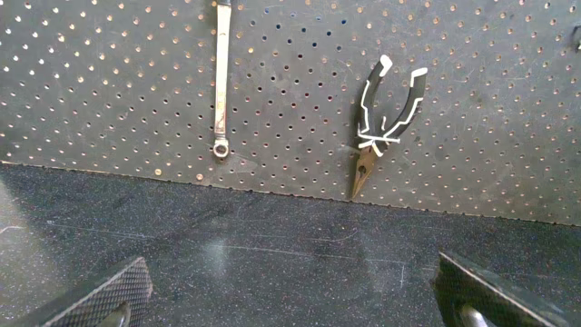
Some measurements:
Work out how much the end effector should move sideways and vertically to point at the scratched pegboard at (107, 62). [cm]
20.7 cm to the left / 3.2 cm up.

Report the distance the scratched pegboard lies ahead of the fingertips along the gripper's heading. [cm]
Roughly 24.7 cm.

